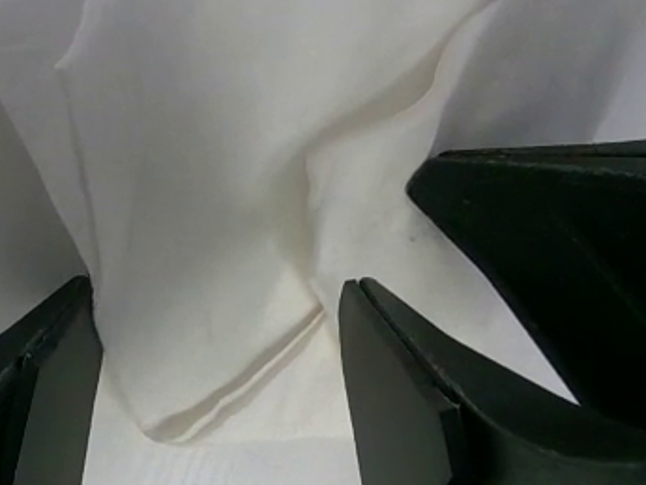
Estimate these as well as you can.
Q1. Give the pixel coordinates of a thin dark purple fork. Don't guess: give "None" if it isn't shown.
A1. None

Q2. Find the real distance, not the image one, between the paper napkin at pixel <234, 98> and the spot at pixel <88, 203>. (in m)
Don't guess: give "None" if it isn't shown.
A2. 0.036 metres

